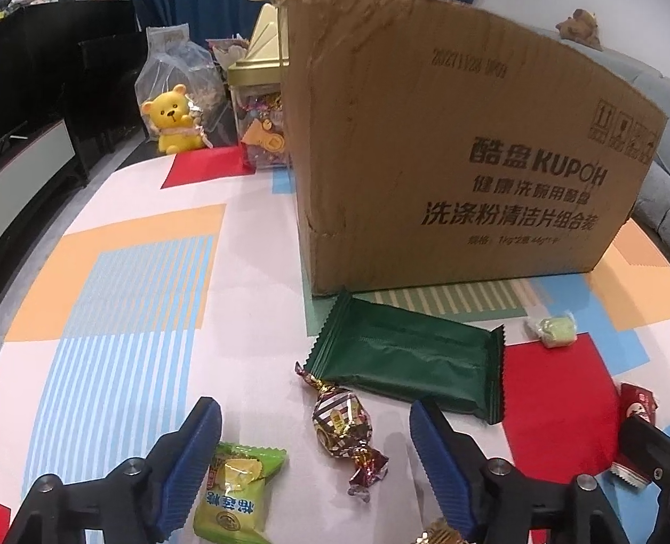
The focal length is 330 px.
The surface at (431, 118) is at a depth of 0.11 m.
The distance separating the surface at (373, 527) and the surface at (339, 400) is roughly 0.05 m.
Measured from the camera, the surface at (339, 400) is 0.12 m away.
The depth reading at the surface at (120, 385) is 0.13 m.
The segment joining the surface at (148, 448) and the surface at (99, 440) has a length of 0.03 m.
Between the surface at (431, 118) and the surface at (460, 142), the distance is 0.02 m.
